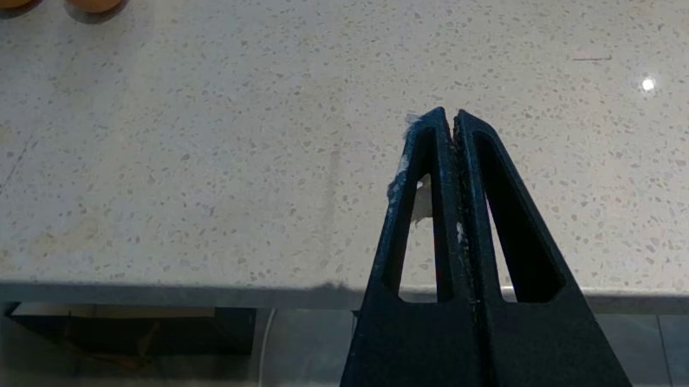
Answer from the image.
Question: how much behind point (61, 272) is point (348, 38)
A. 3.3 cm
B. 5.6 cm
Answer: B

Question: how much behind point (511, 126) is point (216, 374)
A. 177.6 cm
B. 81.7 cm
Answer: B

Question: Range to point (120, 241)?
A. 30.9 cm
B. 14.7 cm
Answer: A

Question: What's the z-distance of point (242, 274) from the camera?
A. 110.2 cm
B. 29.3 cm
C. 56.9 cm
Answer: B

